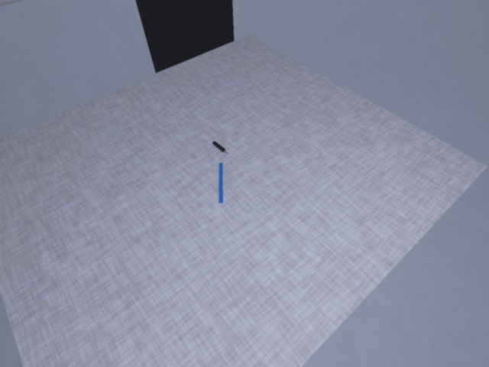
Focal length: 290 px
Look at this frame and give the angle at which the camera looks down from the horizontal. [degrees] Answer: roughly 52 degrees
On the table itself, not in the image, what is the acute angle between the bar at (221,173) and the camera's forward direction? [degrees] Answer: roughly 2 degrees
